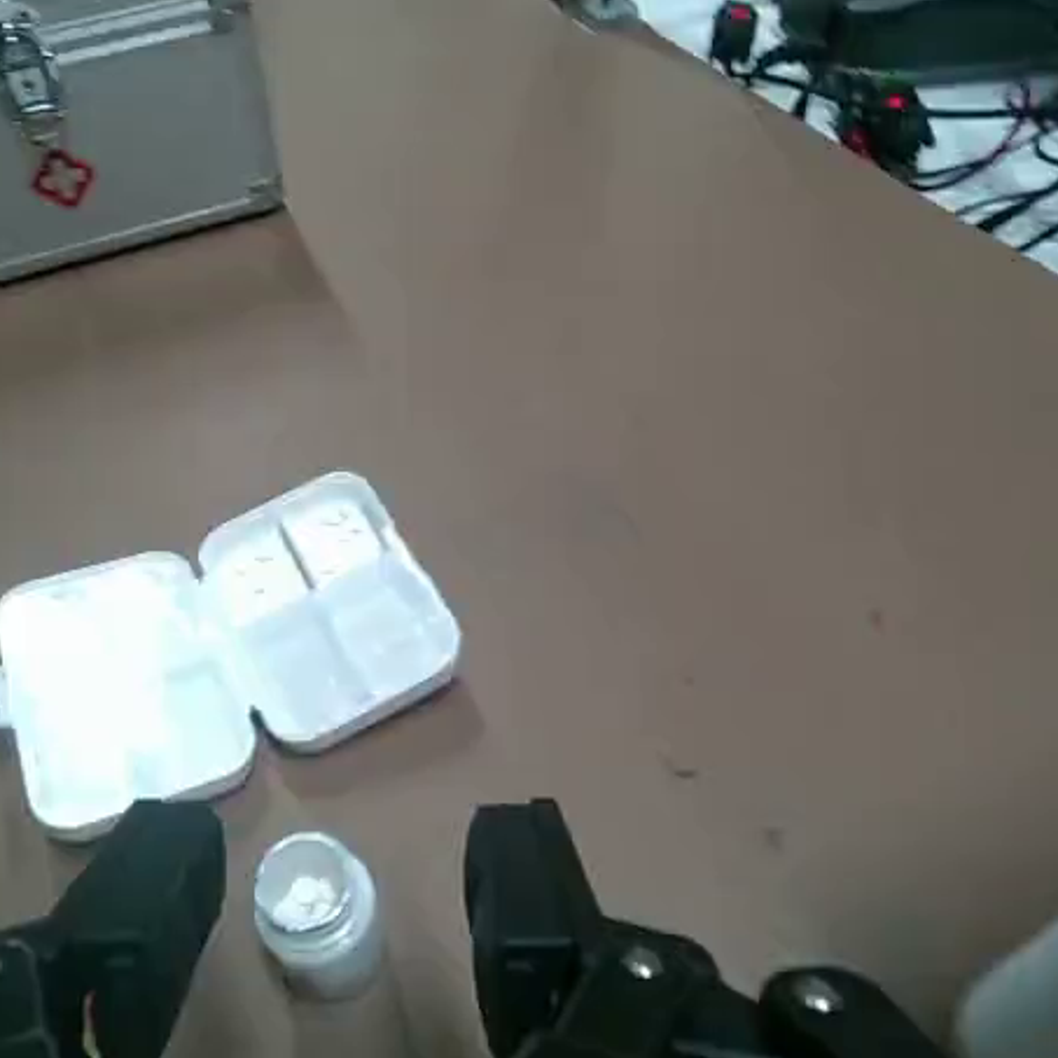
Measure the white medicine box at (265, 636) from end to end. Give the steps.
True span ≈ 15.3 cm
Edge pixels: (11, 728), (429, 578)
Apparent span = sqrt((429 - 11)^2 + (728 - 578)^2) = 444 px
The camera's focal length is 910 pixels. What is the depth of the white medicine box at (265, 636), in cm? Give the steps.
Depth = focal length * true span / apparent span = 910 * 15.3 / 444 = 31.4 cm
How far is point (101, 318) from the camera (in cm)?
50.4
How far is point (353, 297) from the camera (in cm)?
49.9
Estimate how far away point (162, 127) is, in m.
0.497
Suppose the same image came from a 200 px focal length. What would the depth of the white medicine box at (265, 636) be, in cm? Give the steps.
Depth = focal length * true span / apparent span = 200 * 15.3 / 444 = 6.9 cm
